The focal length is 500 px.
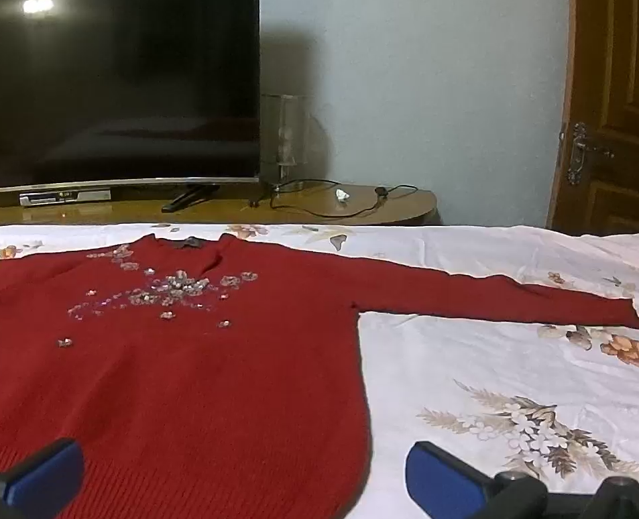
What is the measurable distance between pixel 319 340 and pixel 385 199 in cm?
95.7

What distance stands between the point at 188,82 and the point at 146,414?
3.223 ft

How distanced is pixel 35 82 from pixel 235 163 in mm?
577

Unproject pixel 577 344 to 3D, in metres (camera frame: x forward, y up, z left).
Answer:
(0.533, -0.089, -0.309)

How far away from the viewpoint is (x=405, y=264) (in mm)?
711

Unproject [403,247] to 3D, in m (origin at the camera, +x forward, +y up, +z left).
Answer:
(0.773, 0.020, -0.131)

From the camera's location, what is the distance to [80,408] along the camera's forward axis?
1.169 ft

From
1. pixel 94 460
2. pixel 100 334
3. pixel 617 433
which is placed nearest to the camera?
pixel 94 460

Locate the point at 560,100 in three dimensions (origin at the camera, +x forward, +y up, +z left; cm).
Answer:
(149.3, 55.5, -81.2)

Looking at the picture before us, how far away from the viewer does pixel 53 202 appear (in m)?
1.221

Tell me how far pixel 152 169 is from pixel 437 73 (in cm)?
89.0

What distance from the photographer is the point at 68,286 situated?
58.0 centimetres

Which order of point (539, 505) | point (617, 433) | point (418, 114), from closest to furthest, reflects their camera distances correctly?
1. point (539, 505)
2. point (617, 433)
3. point (418, 114)

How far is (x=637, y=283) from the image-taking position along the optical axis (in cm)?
71.3

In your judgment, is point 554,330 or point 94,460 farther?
point 554,330

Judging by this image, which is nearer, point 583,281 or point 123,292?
point 123,292

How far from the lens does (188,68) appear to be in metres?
1.139

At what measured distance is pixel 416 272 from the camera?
67.2 centimetres

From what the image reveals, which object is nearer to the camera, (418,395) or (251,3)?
(418,395)

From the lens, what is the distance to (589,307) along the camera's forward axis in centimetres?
62.1

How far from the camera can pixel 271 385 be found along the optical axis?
0.418m

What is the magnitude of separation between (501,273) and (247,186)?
2.580 feet

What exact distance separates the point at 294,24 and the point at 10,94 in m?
0.813
